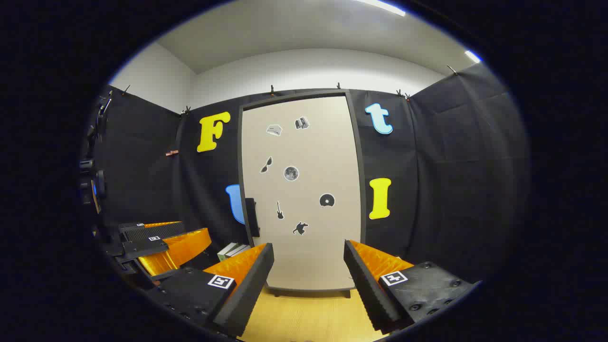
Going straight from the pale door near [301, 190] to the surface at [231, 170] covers 0.65 m.
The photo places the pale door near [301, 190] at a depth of 0.41 m.
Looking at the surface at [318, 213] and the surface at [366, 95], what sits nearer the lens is the surface at [318, 213].
